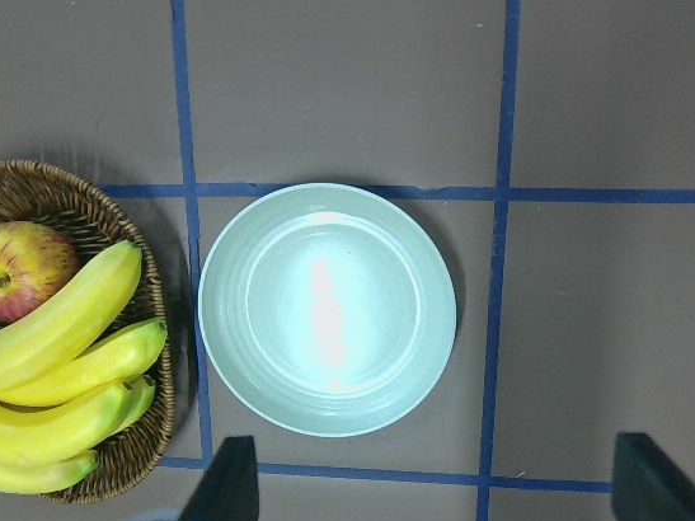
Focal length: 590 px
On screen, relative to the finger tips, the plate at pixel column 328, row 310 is higher.
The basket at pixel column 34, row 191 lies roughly 42.3 centimeters from the fingertips.
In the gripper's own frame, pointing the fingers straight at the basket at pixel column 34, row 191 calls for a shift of 28.8 centimeters to the left and 6.2 centimeters up.
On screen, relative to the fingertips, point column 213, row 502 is lower.
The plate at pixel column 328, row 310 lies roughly 31.5 centimeters from the fingertips.
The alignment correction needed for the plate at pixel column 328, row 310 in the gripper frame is 6.8 centimeters to the left and 3.1 centimeters down.
